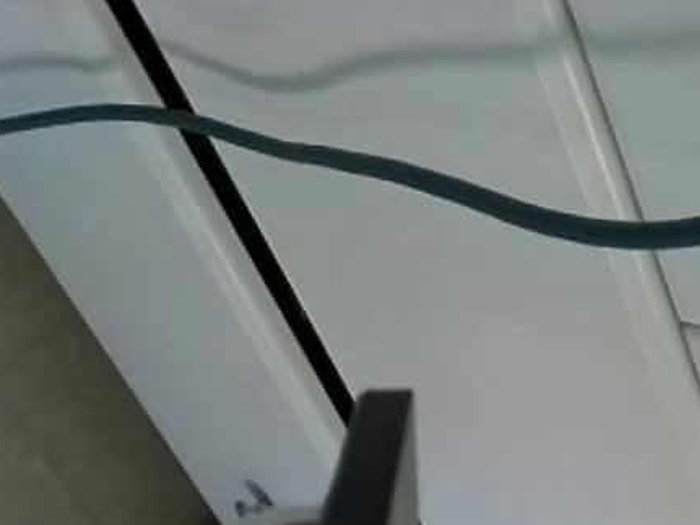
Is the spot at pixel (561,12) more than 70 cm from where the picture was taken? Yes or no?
no
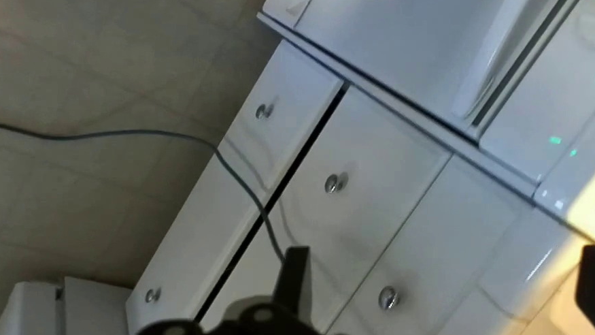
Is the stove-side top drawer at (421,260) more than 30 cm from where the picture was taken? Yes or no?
yes
